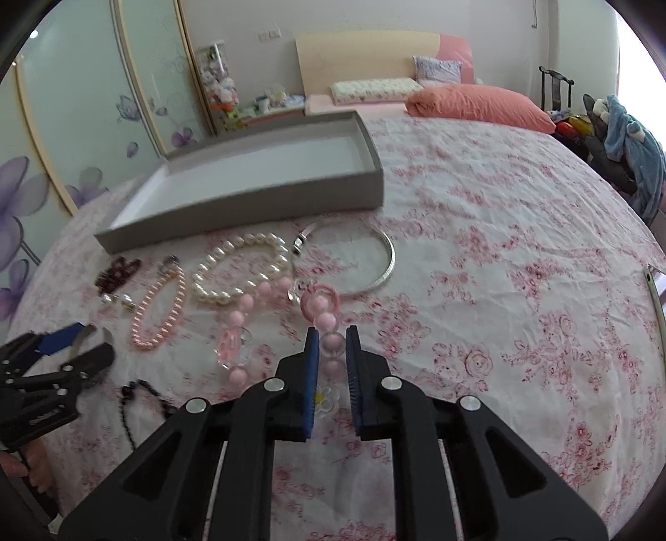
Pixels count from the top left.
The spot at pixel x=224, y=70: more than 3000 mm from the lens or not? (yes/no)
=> no
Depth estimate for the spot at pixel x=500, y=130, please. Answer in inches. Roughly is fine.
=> Its depth is about 13 in.
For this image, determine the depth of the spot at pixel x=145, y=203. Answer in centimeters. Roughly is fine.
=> Roughly 29 cm from the viewpoint.
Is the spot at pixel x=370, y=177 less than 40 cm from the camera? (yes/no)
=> yes
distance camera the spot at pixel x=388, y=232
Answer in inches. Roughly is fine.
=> Estimated at 7 in.
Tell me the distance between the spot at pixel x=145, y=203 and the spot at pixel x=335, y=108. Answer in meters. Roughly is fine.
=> Around 1.50 m, point to point.
